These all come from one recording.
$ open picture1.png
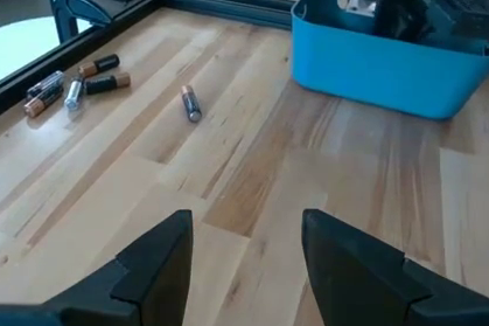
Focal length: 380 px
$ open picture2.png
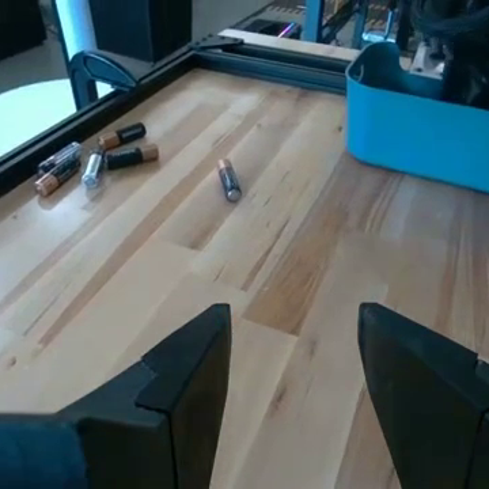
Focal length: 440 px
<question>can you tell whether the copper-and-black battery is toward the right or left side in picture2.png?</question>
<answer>left</answer>
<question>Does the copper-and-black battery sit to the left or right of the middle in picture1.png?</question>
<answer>left</answer>
